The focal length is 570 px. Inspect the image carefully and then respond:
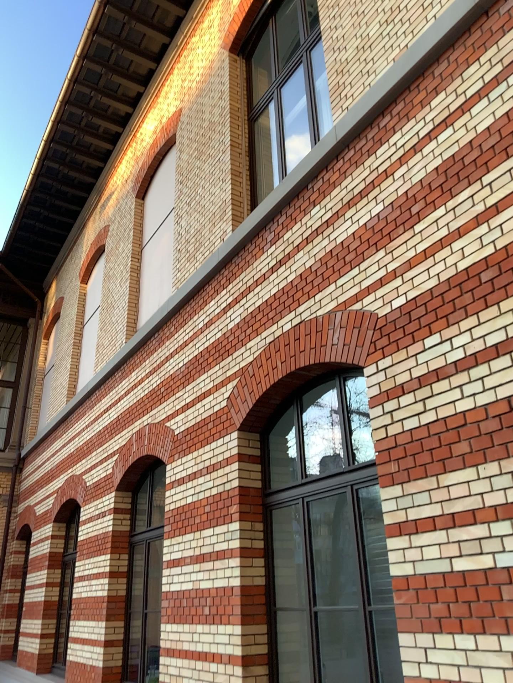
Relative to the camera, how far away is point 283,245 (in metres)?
4.95

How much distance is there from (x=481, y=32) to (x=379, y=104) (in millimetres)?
901

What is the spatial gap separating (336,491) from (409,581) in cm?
108

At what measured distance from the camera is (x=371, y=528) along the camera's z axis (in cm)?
379

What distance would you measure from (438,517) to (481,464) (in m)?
0.39

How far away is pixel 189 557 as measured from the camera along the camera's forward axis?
4926 millimetres

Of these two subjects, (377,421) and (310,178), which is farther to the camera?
(310,178)

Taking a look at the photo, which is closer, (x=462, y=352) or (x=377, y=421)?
(x=462, y=352)

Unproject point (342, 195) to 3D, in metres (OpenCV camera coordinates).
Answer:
(0.67, -1.08, 4.36)

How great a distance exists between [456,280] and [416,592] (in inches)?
68.3

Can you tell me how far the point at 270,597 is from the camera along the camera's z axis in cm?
462

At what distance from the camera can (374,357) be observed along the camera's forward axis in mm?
3742

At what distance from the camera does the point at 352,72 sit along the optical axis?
460 centimetres

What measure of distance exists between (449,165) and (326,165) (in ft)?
4.38

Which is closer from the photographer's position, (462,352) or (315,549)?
(462,352)

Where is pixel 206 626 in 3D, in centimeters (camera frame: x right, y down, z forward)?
(-41, 240, 463)

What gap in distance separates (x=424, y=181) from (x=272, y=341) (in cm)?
188

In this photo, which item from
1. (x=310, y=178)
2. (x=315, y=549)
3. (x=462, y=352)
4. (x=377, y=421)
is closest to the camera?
(x=462, y=352)

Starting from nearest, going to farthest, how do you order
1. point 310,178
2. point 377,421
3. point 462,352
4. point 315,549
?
1. point 462,352
2. point 377,421
3. point 315,549
4. point 310,178

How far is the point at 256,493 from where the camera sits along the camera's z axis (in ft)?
16.1

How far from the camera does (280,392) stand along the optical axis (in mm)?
4754

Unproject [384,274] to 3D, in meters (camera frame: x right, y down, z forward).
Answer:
(0.87, -0.40, 3.79)

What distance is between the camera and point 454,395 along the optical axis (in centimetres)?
309
